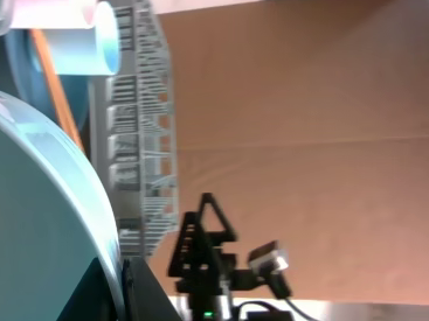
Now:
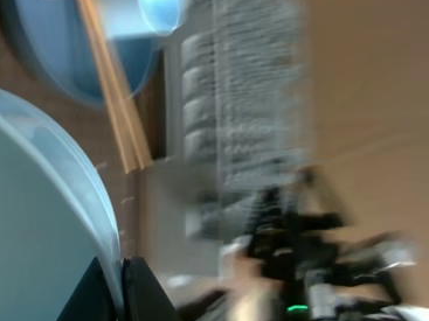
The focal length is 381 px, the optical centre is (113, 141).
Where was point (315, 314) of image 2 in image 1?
[223, 317]
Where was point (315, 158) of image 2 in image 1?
[180, 181]
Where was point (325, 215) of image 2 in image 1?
[224, 230]
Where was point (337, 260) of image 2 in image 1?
[236, 269]
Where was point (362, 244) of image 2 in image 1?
[254, 253]
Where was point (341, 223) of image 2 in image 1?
[233, 238]
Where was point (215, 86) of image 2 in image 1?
[136, 122]
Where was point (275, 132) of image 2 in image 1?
[153, 159]
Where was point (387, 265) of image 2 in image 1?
[278, 266]
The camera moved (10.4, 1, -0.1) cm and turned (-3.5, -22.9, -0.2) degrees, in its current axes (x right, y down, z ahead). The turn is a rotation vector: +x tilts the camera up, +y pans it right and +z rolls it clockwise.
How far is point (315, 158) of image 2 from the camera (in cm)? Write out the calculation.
In image 1: (180, 181)
Lens distortion: small
Corrected for the turn = (180, 181) rotated by (3.5, 22.9, 0.2) degrees = (358, 163)
Parallax in x = 358 - 315 = 43 px
Pixels from centre = 358 - 113 = 245 px
Depth = (focal length · move right - pixels from centre · move ahead) / parallax = (381 · 10.4 - 245 · (-0.1)) / 43 = (3962.4 - (-24.5)) / 43 = 3986.9 / 43 = 92.7 cm
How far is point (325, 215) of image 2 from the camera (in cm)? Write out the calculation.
In image 1: (224, 230)
Lens distortion: small
Corrected for the turn = (224, 230) rotated by (3.5, 22.9, 0.2) degrees = (419, 224)
Parallax in x = 419 - 325 = 94 px
Pixels from centre = 419 - 113 = 306 px
Depth = (focal length · move right - pixels from centre · move ahead) / parallax = (381 · 10.4 - 306 · (-0.1)) / 94 = (3962.4 - (-30.6)) / 94 = 3993 / 94 = 42.5 cm
